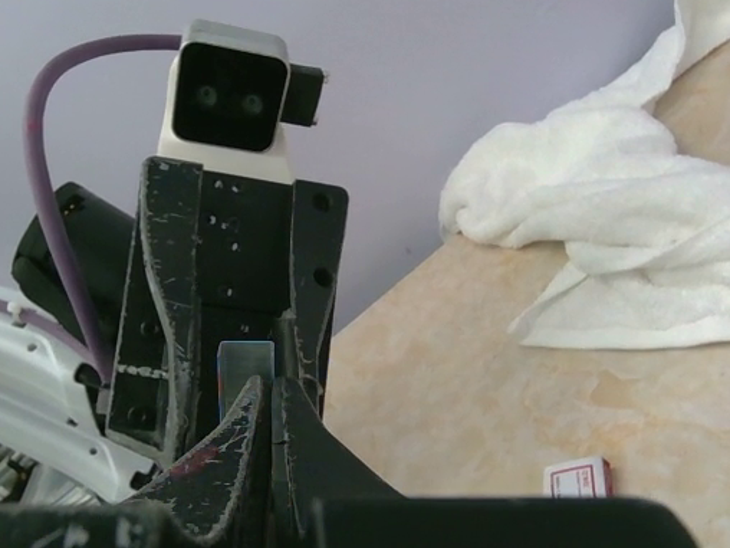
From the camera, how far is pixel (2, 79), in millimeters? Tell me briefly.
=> From where the picture was taken, pixel (2, 79) is about 602 mm away.
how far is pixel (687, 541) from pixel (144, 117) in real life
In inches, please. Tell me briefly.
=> The distance from pixel (144, 117) to pixel (687, 541) is 27.1 in.
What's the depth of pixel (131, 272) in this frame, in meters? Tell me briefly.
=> The z-distance from the camera to pixel (131, 272) is 0.211 m.
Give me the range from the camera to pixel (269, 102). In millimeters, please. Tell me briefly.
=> From the viewpoint of this photo, pixel (269, 102) is 247 mm away.
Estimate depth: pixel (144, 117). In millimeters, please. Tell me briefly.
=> Looking through the camera, pixel (144, 117) is about 649 mm away.
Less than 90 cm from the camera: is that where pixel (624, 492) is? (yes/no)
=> yes
